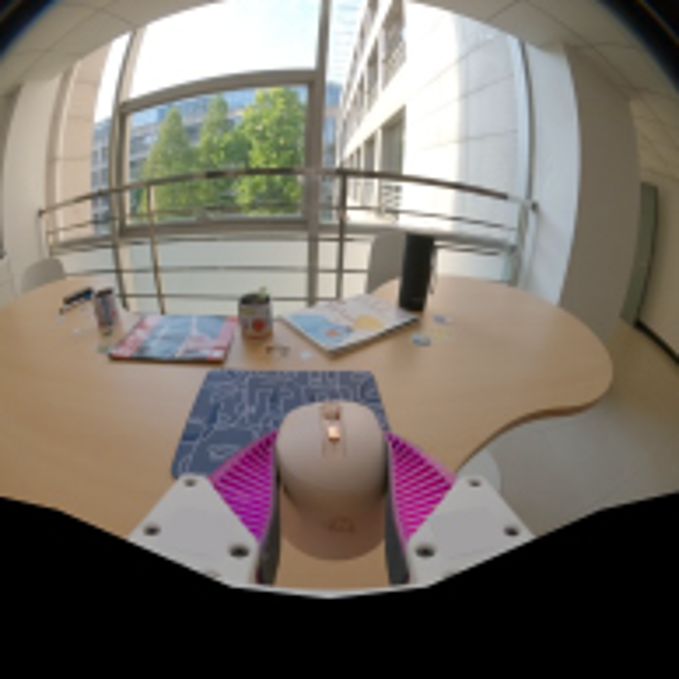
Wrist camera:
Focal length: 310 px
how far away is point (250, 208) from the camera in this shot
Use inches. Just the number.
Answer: 71.5
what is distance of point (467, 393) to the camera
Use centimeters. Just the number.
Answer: 51.8
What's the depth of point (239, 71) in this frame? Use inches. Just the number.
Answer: 52.5
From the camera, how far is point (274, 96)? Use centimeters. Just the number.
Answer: 146.6
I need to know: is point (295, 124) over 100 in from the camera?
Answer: No.
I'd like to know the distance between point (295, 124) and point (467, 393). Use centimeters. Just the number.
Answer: 186.5
